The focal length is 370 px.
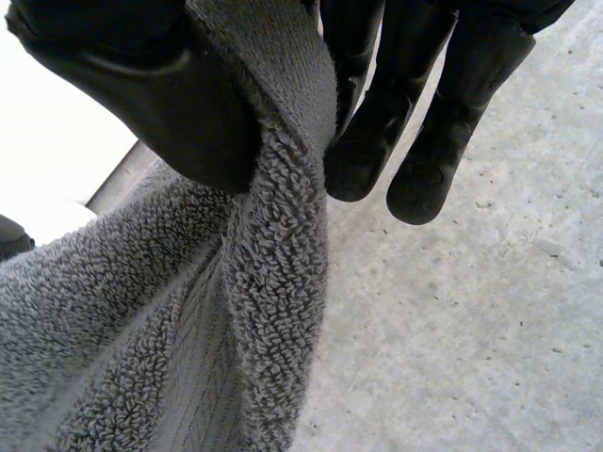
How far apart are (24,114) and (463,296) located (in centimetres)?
91.2

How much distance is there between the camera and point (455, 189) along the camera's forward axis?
0.672 metres

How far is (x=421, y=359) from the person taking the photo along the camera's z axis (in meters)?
0.625

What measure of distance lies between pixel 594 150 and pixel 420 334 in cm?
42.2

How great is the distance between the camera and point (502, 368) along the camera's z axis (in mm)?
581

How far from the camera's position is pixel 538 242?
60.5 centimetres

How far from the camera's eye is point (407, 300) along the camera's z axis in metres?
0.655

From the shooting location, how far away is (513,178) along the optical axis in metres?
0.642

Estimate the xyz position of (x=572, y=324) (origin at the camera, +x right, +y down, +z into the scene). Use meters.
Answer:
(0.420, 0.156, 0.563)

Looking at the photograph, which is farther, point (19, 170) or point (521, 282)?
point (19, 170)

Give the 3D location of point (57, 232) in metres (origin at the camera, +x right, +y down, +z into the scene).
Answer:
(-0.497, 0.019, 0.758)

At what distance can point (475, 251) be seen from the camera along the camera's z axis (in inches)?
25.03

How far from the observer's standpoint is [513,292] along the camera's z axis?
60.1 centimetres

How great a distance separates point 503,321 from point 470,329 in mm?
52

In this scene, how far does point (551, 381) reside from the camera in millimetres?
555

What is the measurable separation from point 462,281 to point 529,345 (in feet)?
0.443

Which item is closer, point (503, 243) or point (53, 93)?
point (503, 243)

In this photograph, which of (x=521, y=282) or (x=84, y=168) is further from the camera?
(x=84, y=168)

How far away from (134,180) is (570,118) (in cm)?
94.8

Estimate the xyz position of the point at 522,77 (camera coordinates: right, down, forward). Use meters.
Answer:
(0.414, -0.268, 0.678)
